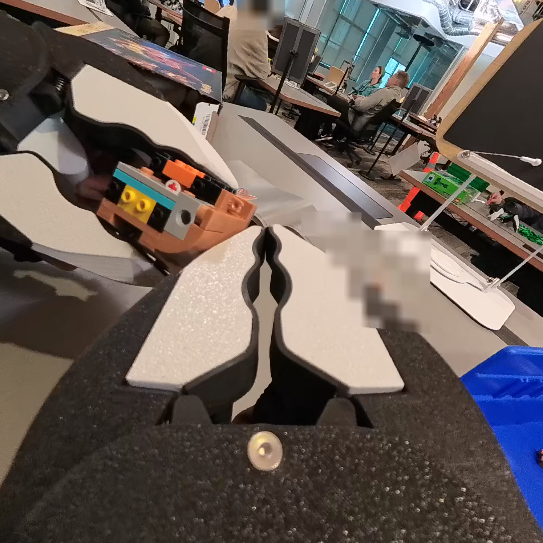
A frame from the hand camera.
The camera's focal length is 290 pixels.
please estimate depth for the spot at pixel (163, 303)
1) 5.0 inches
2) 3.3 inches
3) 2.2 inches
2
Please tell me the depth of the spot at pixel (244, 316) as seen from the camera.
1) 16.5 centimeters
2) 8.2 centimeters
2
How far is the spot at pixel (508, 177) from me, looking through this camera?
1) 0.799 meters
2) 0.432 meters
2
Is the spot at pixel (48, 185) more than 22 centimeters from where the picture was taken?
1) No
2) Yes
1
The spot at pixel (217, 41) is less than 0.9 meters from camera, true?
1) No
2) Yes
1
